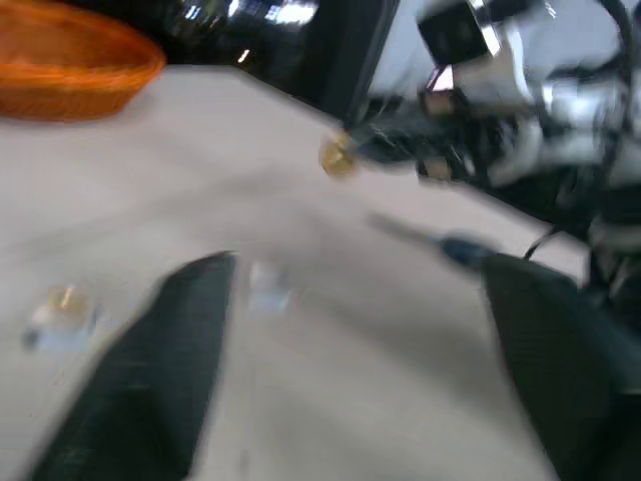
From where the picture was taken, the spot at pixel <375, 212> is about 0.491 metres away.
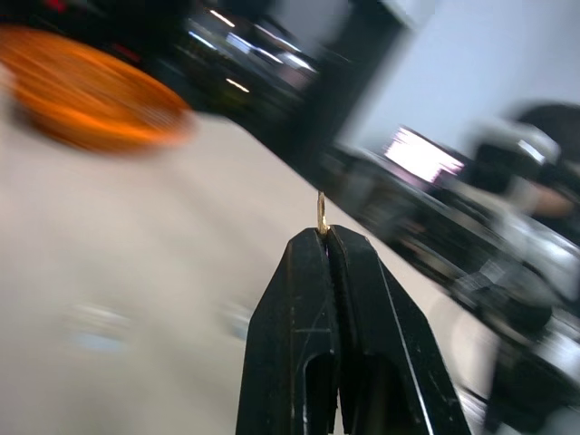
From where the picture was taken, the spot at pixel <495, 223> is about 0.234 metres away.
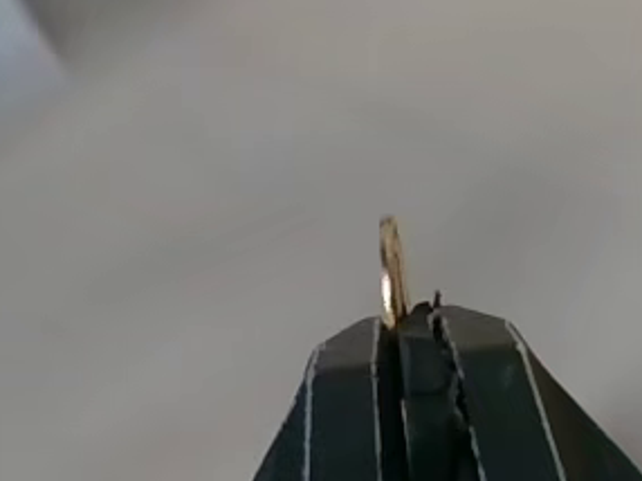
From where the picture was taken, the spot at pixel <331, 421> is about 0.071 metres away.
